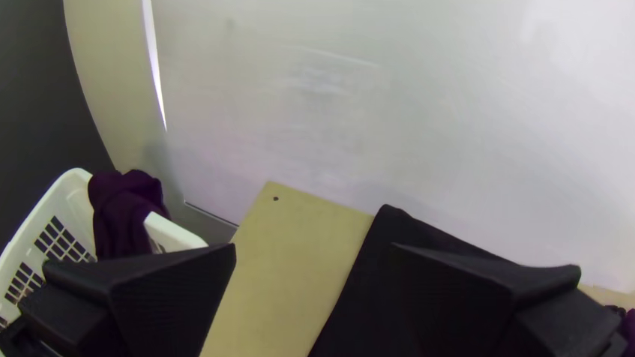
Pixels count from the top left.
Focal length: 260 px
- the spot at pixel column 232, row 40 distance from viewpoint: 37.2 centimetres
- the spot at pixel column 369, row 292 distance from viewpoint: 26.4 centimetres
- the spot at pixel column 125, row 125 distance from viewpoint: 67.8 centimetres
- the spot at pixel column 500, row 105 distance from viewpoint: 29.3 centimetres
